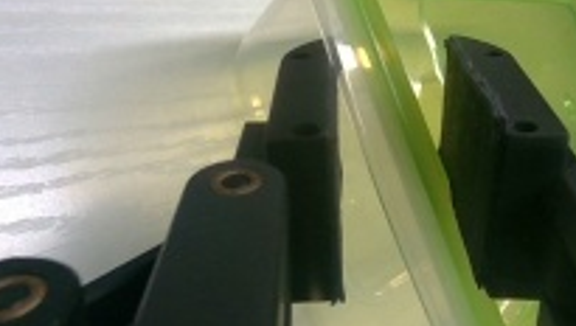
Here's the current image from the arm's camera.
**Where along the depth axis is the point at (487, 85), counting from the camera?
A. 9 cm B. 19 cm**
A

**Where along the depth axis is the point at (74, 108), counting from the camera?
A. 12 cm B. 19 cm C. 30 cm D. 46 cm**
A

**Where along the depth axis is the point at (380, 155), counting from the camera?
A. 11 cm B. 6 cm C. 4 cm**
A

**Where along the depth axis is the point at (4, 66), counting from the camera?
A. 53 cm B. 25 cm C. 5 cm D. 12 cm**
D

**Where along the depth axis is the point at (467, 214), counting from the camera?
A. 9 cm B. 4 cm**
A

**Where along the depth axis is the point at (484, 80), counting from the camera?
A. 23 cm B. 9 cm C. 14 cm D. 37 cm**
B

